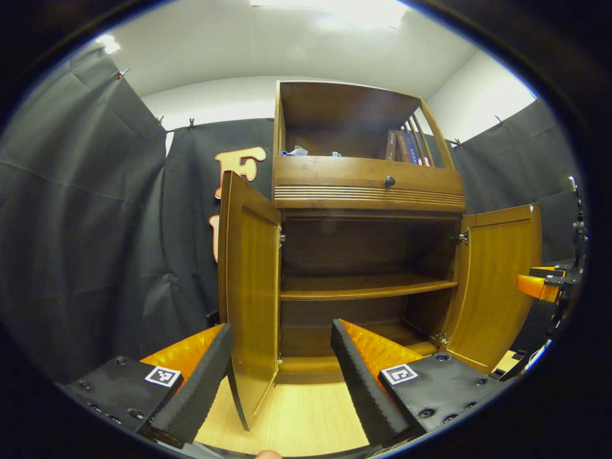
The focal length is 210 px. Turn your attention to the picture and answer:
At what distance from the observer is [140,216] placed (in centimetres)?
69.6

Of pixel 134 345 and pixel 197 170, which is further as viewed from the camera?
pixel 197 170

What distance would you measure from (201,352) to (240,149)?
113.1cm

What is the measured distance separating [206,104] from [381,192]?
1388mm

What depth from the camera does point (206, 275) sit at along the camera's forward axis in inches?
36.92

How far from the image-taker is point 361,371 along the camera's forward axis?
74 millimetres

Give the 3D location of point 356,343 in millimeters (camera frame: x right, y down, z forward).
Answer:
(34, 80, 107)

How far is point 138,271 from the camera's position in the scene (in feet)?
2.100

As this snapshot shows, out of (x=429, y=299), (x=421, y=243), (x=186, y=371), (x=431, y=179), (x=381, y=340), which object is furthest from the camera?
(x=421, y=243)

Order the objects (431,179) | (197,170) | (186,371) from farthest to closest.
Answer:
(197,170) > (431,179) > (186,371)

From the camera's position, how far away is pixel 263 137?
102.5cm

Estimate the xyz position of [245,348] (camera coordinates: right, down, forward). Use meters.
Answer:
(-0.071, 0.173, 0.211)

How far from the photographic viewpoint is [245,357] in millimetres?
208

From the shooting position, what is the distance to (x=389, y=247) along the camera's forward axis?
0.828 metres

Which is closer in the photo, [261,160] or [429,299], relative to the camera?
[429,299]

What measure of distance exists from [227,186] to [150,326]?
932mm

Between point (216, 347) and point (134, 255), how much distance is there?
2.823 feet

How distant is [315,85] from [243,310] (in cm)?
82.1

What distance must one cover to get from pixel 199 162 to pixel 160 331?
1059 mm

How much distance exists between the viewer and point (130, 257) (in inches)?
23.78

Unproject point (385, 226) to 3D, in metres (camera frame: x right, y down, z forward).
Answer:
(0.345, -0.015, 0.837)

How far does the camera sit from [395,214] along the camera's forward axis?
45.6 cm
